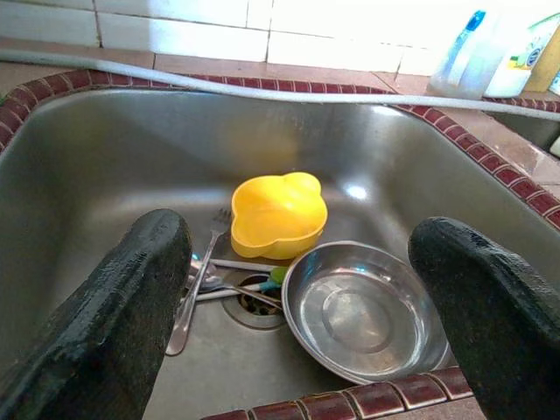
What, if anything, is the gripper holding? Nothing.
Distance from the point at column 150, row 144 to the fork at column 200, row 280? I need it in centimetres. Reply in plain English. Between the fork at column 200, row 280 and the point at column 150, row 144, the distance is 16 cm.
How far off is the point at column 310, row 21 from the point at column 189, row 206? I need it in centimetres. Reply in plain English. The Euclidean distance from the point at column 189, row 206 to the point at column 310, row 21 measures 27 cm.
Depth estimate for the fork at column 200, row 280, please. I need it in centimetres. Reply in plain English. The fork at column 200, row 280 appears at a camera distance of 35 cm.
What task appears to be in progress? The gripper appears to be reaching into a sink to pick up or clear dishes and utensils.
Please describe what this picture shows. The picture shows two dark gripper fingers over a stainless steel kitchen sink that contains a yellow bowl, a round metal bowl and several utensils, with a pale hose running across the back.
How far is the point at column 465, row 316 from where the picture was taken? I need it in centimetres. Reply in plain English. The point at column 465, row 316 lies at roughly 8 cm from the camera.
